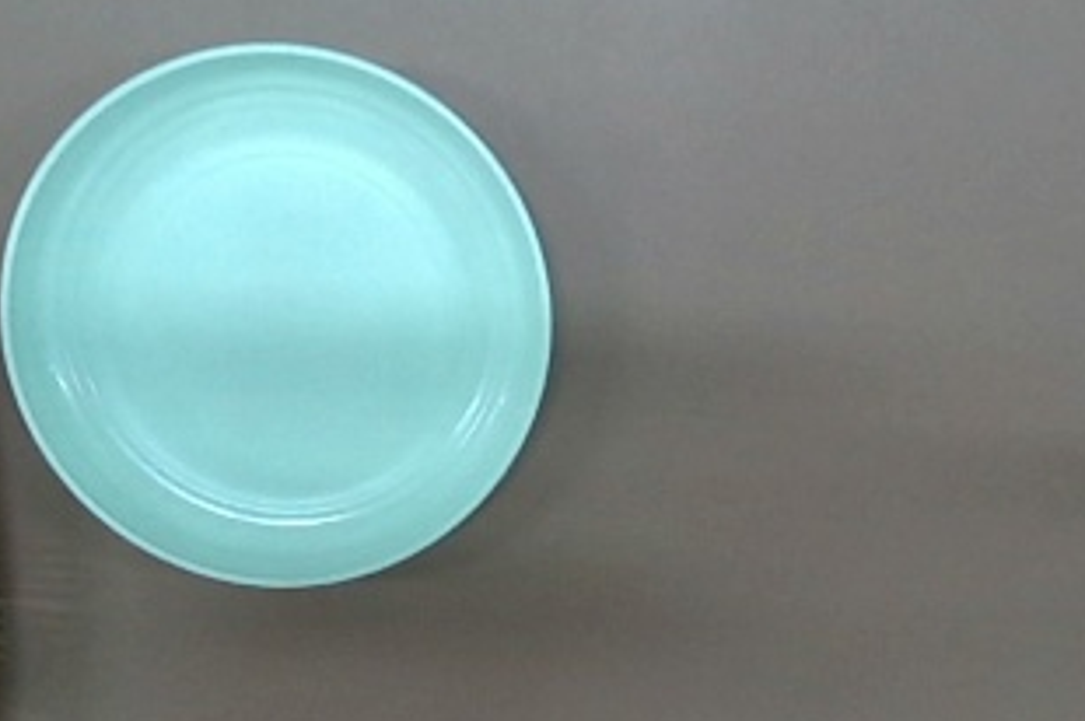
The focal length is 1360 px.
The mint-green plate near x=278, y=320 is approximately 19.8 centimeters in width.
